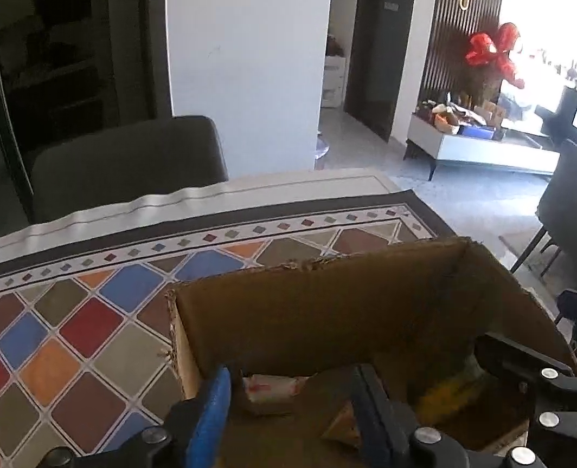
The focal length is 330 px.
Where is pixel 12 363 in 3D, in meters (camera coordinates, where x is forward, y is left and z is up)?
(0.272, 0.331, -0.136)

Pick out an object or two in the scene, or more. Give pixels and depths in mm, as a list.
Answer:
- open cardboard box (321, 299): 225 mm
- white-and-red packet (270, 386): 237 mm

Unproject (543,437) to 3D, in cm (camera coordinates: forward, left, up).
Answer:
(6.5, -8.0, -5.8)

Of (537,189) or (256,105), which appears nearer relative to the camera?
(256,105)

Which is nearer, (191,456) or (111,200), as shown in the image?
(191,456)

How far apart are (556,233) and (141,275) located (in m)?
1.484

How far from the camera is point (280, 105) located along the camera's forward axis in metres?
1.298

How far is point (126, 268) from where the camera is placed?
407 mm

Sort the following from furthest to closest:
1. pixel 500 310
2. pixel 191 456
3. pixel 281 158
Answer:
pixel 281 158 → pixel 500 310 → pixel 191 456

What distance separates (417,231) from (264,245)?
0.796 ft

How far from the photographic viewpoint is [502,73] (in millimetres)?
1928

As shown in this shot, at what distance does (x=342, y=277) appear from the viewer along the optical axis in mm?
218

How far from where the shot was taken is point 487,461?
56mm

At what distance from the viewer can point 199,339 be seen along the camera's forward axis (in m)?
0.211

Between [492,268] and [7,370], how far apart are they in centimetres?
50.9

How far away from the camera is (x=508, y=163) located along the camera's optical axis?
2.381m

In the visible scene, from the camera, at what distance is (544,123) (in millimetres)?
2649

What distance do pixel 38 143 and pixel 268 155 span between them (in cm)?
265.2
